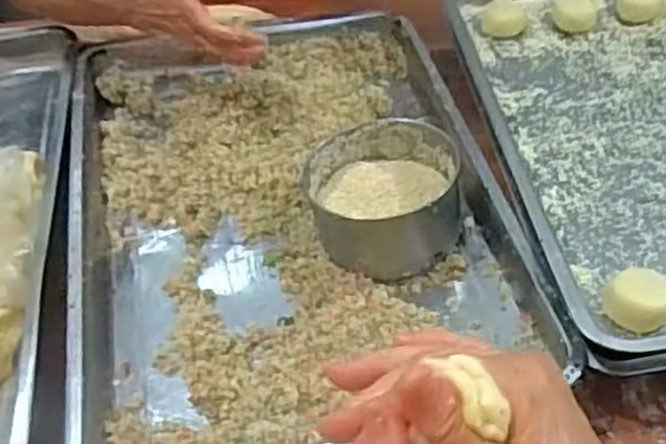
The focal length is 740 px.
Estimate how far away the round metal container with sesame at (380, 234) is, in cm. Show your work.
Opposite edges: (388, 117), (388, 283)
Physical size ≈ 15.6 cm
Apparent size = 283 - 117 = 166 px
Depth = focal length × physical size / apparent size = 740 × 15.6 / 166 = 69.5 cm
